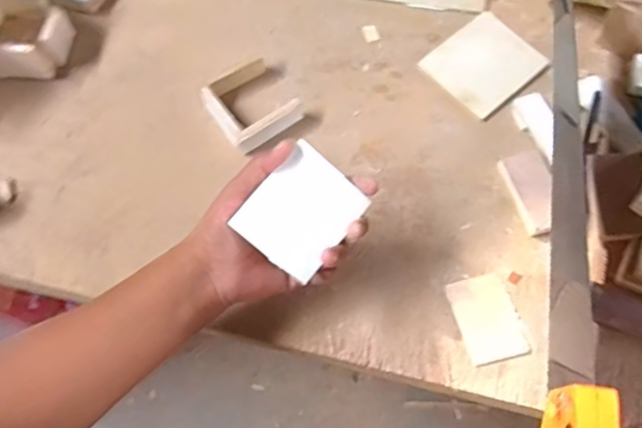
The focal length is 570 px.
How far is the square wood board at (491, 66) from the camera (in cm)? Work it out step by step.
Edge pixels: (447, 93), (517, 34)
Physical size ≈ 9.4 cm
Size in pixels = sqrt((517 - 447)^2 + (93 - 34)^2) = 92 px
Distance from the camera = focal length * physical size / size in pixels = 570 * 9.4 / 92 = 58.2 cm
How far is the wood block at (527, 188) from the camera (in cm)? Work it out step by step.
Edge pixels: (512, 155), (548, 234)
Physical size ≈ 8.0 cm
Size in pixels = sqrt((548 - 512)^2 + (234 - 155)^2) = 87 px
Distance from the camera = focal length * physical size / size in pixels = 570 * 8.0 / 87 = 52.4 cm
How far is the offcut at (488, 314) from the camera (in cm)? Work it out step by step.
Edge pixels: (473, 277), (504, 360)
Physical size ≈ 7.6 cm
Size in pixels = sqrt((504 - 473)^2 + (360 - 277)^2) = 89 px
Distance from the camera = focal length * physical size / size in pixels = 570 * 7.6 / 89 = 48.7 cm
